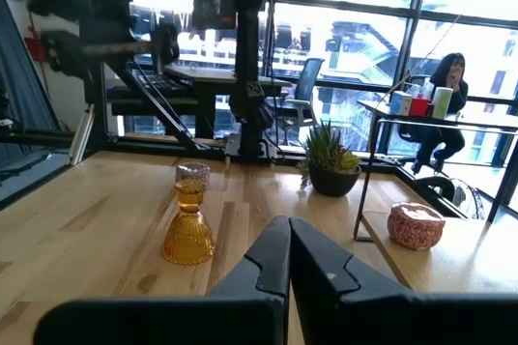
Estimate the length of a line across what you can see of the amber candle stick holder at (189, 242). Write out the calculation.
Real span ~ 12.5 cm
Opposite edges: (188, 163), (188, 264)
Apparent span = 264 - 163 = 101 px
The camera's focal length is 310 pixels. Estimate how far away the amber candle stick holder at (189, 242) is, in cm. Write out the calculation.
Depth = focal length * real span / apparent span = 310 * 12.5 / 101 = 38.4 cm
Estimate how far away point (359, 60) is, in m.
3.468
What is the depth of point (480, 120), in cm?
243.0
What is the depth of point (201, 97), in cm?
124.8
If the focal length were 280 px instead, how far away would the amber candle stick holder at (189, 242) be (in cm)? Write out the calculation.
Depth = focal length * real span / apparent span = 280 * 12.5 / 101 = 34.7 cm
